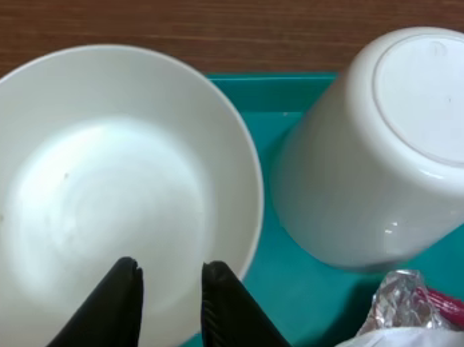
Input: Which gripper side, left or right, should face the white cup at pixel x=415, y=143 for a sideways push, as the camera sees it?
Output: right
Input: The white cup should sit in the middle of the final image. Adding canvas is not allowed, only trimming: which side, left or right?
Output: left
